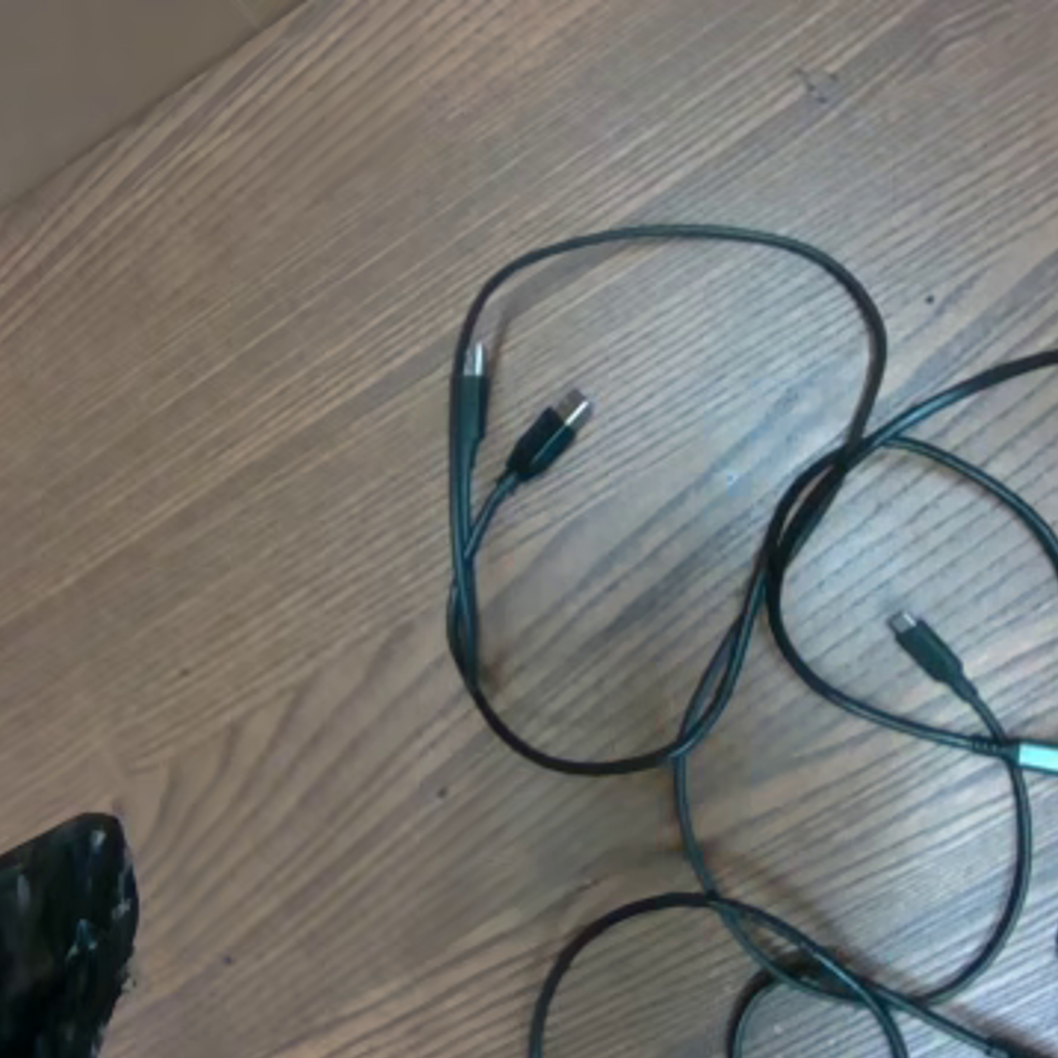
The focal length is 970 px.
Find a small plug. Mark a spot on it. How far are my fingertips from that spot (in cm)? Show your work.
Where the fingertips would meet: pixel (602, 873), depth ~ 9.5 cm
Small plug: pixel (560, 424), depth ~ 37.5 cm
Forward = object depth - fingertip depth = 37.5 - 9.5 = 28.0 cm
Right of the fingertips ~ -1.9 cm
Down from the fingertips ~ -7.6 cm
Total distance = sqrt(forward**2 + right**2 + down**2) = sqrt(28.0**2 + (-1.9)**2 + (-7.6)**2) = 29.1 cm
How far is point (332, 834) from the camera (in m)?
0.385
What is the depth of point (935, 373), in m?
0.362
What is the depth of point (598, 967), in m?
0.366
